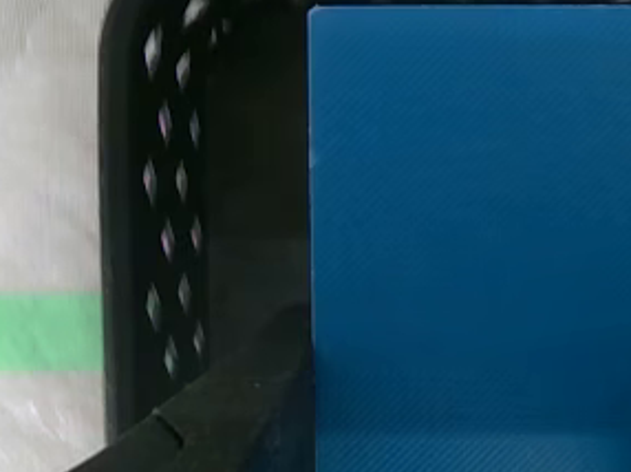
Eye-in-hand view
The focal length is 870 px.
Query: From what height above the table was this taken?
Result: It's 211 mm up.
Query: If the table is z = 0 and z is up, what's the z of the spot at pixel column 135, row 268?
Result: Its height is 54 mm.
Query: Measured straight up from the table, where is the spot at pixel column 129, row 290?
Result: Its height is 55 mm.
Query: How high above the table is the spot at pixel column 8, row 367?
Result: It's 0 mm up.
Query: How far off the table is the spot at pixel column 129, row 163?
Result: Its height is 54 mm.
